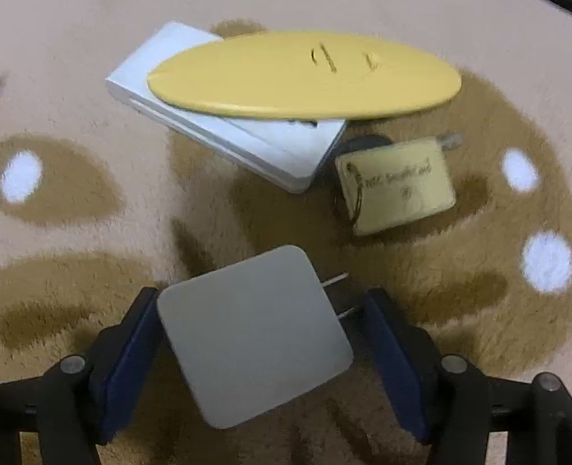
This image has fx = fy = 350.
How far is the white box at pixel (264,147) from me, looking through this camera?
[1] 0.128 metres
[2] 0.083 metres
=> [1]
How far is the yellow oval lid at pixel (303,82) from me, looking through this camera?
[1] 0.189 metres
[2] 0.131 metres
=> [2]
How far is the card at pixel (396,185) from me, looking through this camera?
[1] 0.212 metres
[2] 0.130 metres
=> [2]
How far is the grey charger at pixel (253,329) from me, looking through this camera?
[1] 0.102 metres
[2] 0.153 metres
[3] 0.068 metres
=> [1]
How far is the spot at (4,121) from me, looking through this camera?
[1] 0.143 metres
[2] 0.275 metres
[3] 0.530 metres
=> [1]
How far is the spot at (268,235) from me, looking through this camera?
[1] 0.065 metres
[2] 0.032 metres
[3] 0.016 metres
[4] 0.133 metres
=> [4]
